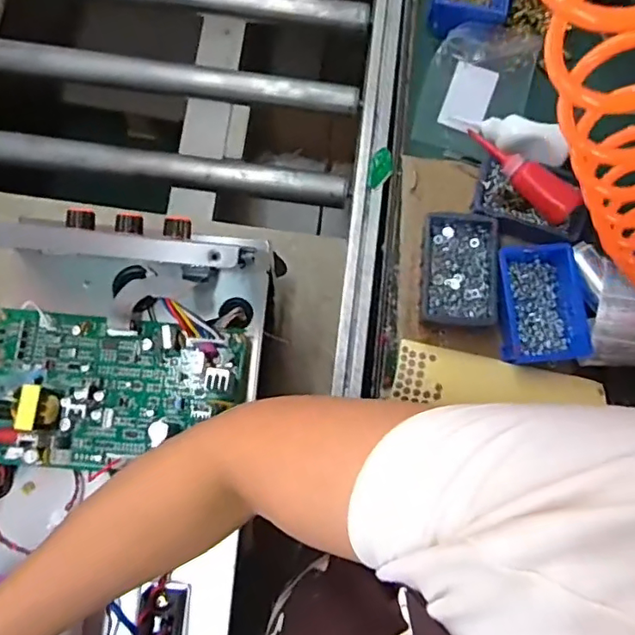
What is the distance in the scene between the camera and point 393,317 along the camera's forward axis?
73.5cm

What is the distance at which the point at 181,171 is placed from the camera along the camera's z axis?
79.8 cm

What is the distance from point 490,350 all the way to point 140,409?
0.47m

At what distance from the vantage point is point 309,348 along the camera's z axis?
2.439 ft

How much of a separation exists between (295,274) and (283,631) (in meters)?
0.51

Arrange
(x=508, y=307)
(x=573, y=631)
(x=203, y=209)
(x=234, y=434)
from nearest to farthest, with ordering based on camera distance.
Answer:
1. (x=573, y=631)
2. (x=234, y=434)
3. (x=508, y=307)
4. (x=203, y=209)

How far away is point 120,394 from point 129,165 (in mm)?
462

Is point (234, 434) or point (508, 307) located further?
point (508, 307)

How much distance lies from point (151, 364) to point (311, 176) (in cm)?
44.4

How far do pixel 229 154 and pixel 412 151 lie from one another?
1.356 ft

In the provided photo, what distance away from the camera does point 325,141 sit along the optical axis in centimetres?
140.0

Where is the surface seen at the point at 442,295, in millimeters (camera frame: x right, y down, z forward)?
(161, -28, 711)

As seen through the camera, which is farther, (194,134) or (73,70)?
(194,134)

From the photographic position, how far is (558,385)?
2.362 ft

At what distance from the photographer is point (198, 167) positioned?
79.9cm

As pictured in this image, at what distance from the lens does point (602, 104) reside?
0.30m

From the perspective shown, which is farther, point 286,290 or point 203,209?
point 203,209

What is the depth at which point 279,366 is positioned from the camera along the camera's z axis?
738mm

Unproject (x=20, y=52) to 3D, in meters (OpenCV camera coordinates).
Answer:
(-0.449, -0.401, 0.837)

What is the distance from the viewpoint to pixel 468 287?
2.362 ft

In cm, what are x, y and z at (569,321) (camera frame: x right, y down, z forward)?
(33.0, 0.5, 72.6)

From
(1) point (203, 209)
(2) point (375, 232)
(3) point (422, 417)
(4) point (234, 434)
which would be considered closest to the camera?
(3) point (422, 417)

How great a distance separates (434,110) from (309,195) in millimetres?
220
